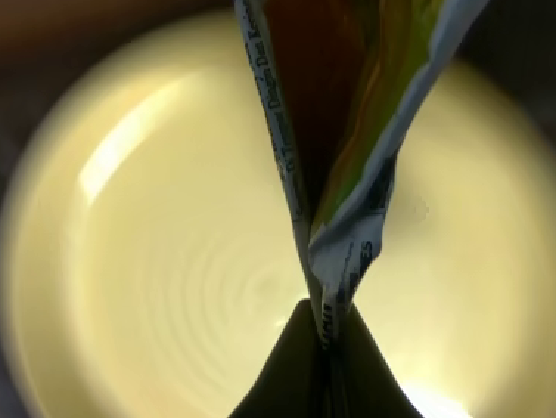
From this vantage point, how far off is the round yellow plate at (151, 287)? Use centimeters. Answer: 16.4
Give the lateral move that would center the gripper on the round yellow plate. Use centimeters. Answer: left: 5.7
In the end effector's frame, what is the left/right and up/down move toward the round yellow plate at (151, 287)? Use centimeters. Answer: left: 5.7; down: 3.5
